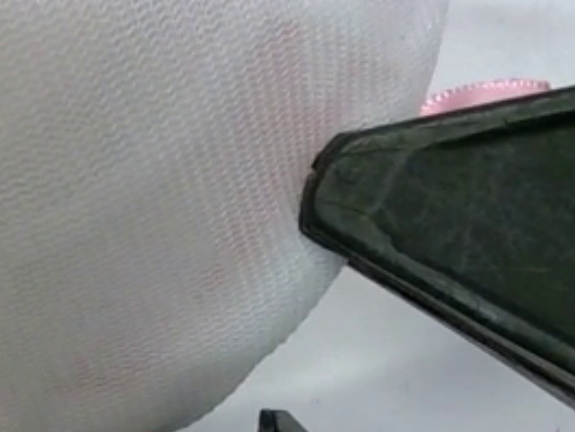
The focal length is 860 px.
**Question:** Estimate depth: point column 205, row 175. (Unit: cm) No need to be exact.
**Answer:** 10 centimetres

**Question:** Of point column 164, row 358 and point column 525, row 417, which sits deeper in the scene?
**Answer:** point column 525, row 417

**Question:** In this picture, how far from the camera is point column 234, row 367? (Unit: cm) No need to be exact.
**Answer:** 11 centimetres

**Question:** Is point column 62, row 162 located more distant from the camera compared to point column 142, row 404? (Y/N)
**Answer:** N

